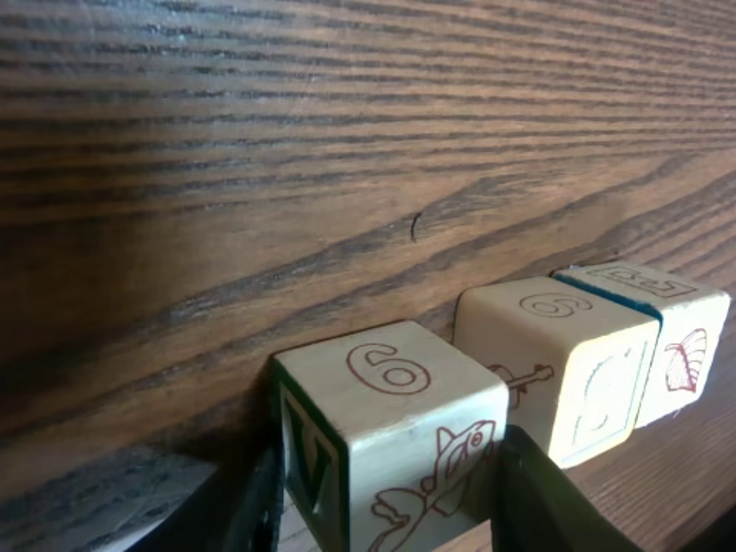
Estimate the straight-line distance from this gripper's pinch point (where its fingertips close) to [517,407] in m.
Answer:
0.03

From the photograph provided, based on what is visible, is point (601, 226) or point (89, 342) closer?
point (89, 342)

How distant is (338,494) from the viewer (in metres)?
0.07

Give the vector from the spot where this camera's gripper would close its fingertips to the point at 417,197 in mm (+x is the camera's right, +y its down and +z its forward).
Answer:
(9, -49, 2)

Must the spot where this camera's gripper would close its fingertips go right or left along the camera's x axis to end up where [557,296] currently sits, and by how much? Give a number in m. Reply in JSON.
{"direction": "right", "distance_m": 0.041}

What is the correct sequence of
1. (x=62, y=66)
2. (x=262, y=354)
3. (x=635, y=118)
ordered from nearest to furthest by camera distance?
(x=62, y=66), (x=262, y=354), (x=635, y=118)

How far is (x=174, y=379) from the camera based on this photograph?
0.08 m

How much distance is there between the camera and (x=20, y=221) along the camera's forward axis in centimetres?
6.6

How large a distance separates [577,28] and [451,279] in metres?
0.06

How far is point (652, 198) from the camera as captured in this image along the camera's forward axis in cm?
14.1

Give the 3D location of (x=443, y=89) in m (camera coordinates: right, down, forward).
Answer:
(0.014, -0.035, 0.093)

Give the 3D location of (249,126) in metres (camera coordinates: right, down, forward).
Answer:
(-0.018, -0.023, 0.077)

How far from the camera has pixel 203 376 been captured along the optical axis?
0.281 feet

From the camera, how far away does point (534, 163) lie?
0.11 metres

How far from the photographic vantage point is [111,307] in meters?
0.07

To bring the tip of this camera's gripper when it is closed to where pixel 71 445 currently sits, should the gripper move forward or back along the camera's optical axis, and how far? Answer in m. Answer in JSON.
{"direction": "back", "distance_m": 0.017}

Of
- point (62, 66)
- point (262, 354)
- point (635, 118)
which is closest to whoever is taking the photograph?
point (62, 66)

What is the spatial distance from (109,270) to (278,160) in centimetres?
3.0

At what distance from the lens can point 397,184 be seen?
0.310 ft

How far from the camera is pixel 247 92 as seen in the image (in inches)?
2.97

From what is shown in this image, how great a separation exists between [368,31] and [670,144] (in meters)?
0.10

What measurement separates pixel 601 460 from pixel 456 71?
0.15 meters

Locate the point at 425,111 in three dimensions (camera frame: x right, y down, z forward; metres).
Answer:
(0.011, -0.031, 0.093)

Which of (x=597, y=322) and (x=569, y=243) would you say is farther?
(x=569, y=243)
